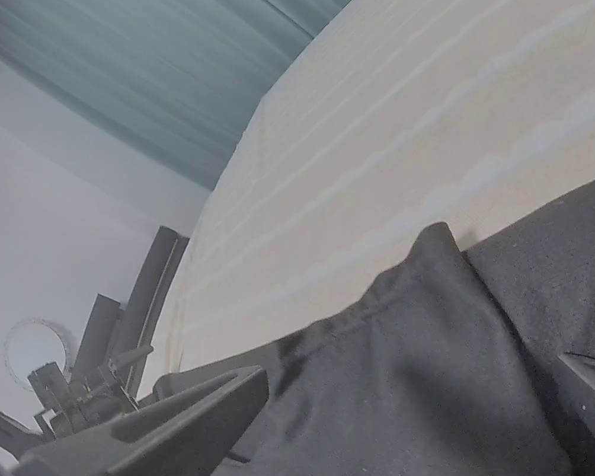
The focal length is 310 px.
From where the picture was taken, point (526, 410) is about 6.5cm away.
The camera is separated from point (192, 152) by 230.7cm.
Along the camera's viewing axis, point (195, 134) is 214.5cm out.
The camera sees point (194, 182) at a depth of 258.4cm.
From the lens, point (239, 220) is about 53.2cm away.
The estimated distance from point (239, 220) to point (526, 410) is 50.0cm.
